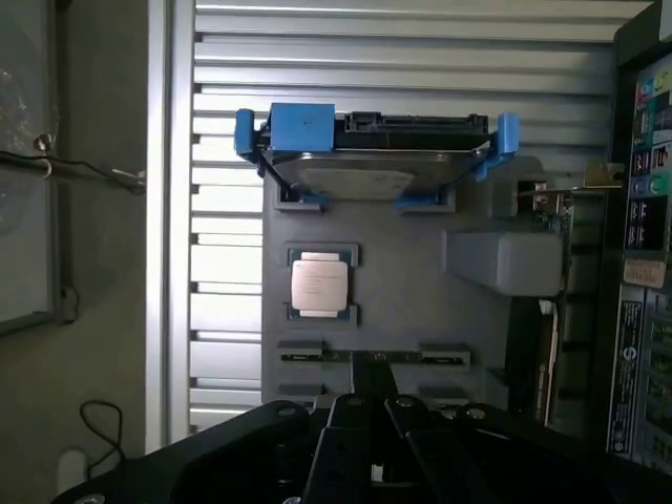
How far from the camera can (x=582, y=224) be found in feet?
1.077

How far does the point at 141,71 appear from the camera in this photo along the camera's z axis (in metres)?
1.150

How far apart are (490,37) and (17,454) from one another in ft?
5.252

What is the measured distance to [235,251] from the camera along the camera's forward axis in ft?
1.101

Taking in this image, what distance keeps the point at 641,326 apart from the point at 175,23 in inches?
17.12

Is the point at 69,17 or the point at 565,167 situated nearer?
the point at 565,167

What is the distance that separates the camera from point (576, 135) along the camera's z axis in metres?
0.326

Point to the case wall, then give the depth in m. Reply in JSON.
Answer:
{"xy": [643, 210], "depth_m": 0.291}

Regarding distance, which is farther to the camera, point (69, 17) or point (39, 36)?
point (69, 17)

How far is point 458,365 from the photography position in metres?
0.306

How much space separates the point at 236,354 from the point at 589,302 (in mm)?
289

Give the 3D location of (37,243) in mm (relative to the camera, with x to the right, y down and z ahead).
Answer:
(-781, -36, 1072)

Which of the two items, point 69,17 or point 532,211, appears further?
point 69,17

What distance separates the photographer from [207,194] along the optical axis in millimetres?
336

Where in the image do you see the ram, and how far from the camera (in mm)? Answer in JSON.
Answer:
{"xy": [336, 357], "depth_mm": 328}

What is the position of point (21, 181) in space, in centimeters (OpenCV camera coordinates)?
(-80.2, -19.4, 104.5)

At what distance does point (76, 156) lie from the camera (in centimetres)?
116.4

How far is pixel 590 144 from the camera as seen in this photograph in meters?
0.326

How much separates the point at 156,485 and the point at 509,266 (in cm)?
16.3
